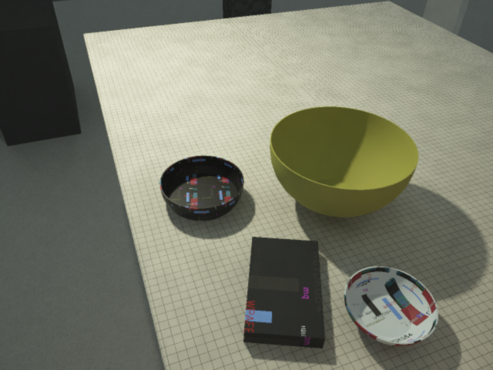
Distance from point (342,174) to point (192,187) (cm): 25.6
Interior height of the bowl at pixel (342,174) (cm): 10.4
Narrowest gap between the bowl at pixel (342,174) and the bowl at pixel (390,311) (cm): 7.7
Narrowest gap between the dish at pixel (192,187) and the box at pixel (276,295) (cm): 6.6
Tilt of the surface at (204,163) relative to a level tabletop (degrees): 78
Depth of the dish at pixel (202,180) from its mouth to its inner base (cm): 3.1
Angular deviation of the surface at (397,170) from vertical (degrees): 28
